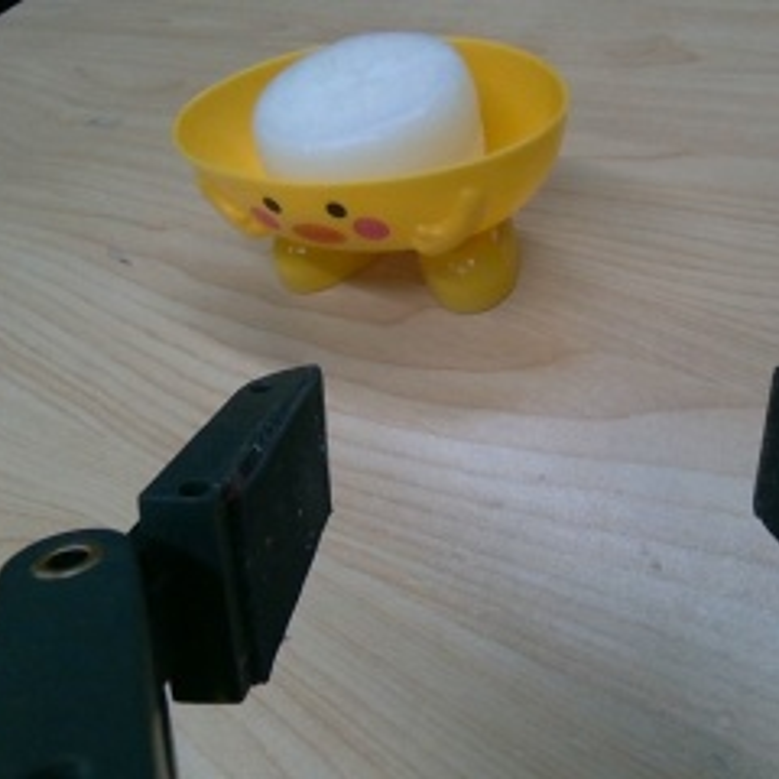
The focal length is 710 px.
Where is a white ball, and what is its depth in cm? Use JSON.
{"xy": [365, 115], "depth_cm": 18.5}
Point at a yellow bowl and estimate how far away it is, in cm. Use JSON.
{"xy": [436, 212], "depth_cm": 18.4}
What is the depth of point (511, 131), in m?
0.21
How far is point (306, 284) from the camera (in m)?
0.24
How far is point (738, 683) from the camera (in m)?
0.14
